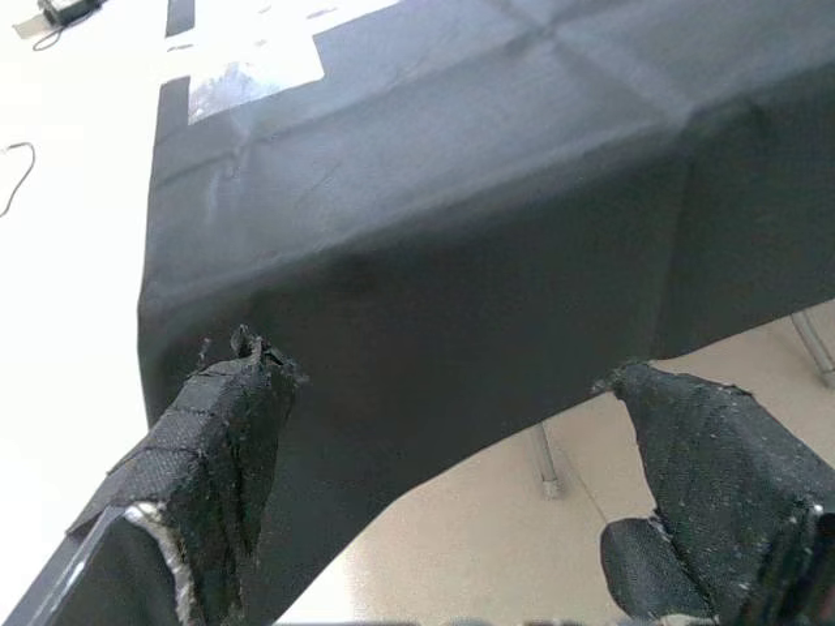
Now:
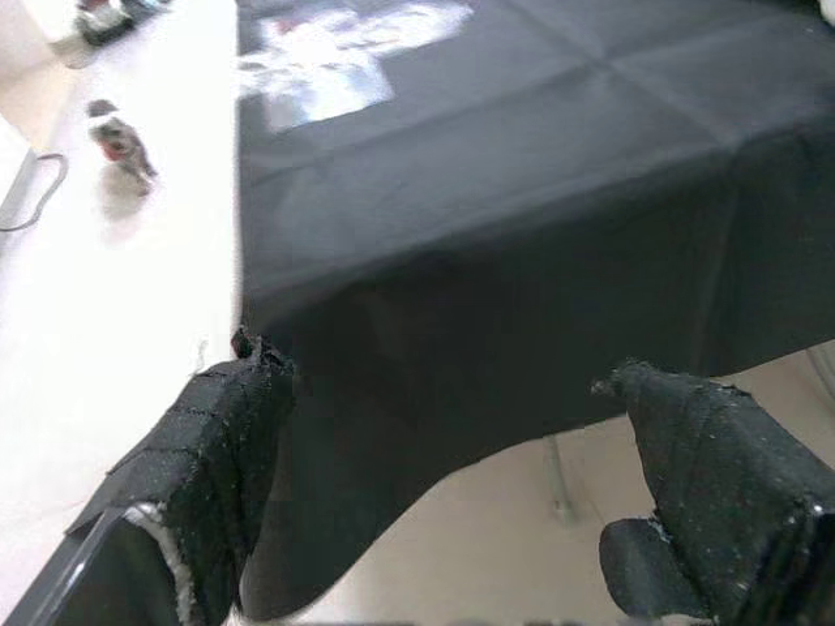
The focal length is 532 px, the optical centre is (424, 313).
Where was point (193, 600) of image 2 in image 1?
on the gripper
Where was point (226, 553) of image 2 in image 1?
on the gripper
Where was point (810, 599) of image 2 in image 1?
on the gripper
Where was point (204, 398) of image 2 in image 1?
on the gripper
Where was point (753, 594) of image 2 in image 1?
on the gripper
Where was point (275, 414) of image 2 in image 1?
on the gripper
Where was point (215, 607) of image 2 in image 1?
on the gripper
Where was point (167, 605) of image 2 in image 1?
on the gripper
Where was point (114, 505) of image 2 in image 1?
on the gripper
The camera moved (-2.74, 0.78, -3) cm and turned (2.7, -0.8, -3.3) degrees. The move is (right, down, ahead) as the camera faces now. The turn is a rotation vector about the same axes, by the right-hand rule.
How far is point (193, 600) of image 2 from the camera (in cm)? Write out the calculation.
Same point in image 1: it moves with the camera, so can't triangulate
Estimated depth ≈ 6.7 cm
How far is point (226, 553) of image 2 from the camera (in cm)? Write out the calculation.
Same point in image 1: it moves with the camera, so can't triangulate
Estimated depth ≈ 7.3 cm
